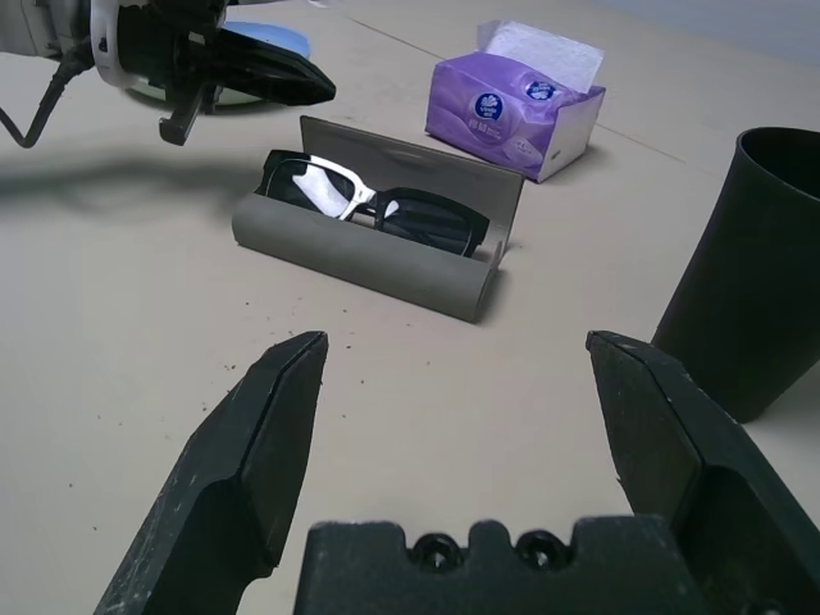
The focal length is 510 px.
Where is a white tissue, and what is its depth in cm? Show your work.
Pixel: (568, 60)
Edge pixels: (531, 67), (545, 32)
Apparent span = sqrt((545 - 531)^2 + (67 - 32)^2) = 38 px
True span: about 2.8 cm
Depth = focal length * true span / apparent span = 510 * 2.8 / 38 = 37.6 cm
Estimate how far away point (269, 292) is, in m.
0.269
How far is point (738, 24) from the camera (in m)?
1.010
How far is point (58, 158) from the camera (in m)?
0.347
